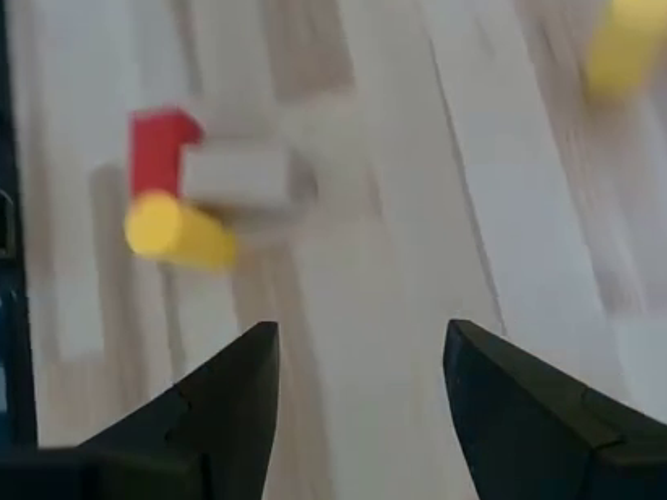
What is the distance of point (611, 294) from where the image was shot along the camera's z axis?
0.239m

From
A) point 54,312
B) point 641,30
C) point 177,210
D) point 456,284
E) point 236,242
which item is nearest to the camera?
point 641,30

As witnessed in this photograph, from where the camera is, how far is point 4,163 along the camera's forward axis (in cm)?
34.5

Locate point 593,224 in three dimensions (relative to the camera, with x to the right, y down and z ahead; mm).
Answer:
(119, -11, 246)

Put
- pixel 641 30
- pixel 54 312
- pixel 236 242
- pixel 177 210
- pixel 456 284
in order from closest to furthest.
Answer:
pixel 641 30
pixel 177 210
pixel 456 284
pixel 236 242
pixel 54 312

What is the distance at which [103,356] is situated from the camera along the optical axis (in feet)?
0.991

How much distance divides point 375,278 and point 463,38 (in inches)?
5.26

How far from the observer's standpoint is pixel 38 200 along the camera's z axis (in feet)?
1.096

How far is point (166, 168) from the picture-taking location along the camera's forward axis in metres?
0.275

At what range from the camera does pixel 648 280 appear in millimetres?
236

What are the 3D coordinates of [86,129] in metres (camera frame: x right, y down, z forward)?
(-0.160, -0.078, 0.333)

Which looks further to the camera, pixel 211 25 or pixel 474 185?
pixel 211 25

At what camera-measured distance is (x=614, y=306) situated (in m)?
0.238

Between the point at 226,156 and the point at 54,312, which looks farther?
the point at 54,312

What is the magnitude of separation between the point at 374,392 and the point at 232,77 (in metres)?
0.197

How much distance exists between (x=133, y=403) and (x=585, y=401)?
27.4 centimetres

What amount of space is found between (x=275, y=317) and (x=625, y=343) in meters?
0.165

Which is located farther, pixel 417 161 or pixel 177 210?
pixel 417 161

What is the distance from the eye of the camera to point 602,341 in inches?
9.31

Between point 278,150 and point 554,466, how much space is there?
21.8 cm

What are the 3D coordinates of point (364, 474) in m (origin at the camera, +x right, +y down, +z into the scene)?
(0.015, 0.109, 0.253)

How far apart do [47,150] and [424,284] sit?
0.854 feet

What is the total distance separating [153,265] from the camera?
0.993 ft
